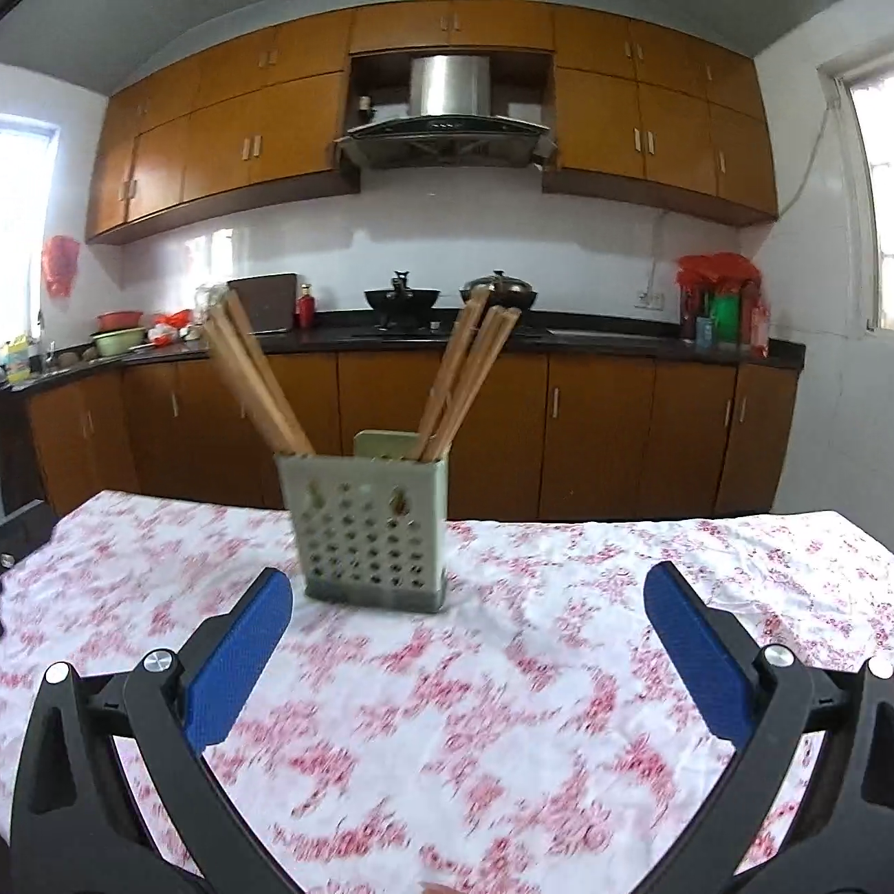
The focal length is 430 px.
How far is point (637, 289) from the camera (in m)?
1.901
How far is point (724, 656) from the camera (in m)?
0.067
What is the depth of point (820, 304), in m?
1.254
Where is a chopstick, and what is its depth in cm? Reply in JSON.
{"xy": [498, 324], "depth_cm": 24.0}
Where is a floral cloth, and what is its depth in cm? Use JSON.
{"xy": [521, 740], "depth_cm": 22.6}
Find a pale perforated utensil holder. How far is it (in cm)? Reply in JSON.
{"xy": [368, 514], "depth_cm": 32.2}
